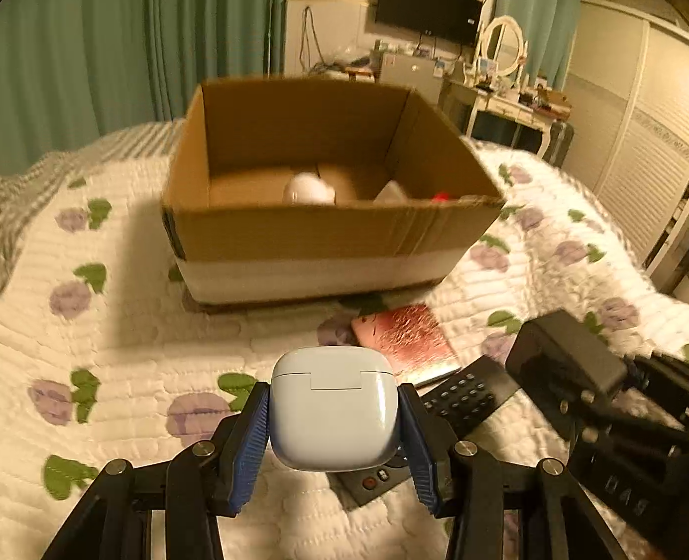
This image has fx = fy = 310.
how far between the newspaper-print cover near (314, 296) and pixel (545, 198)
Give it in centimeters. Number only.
No newspaper-print cover in this image.

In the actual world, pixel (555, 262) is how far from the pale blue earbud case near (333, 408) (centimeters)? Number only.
27.2

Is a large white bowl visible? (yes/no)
No.

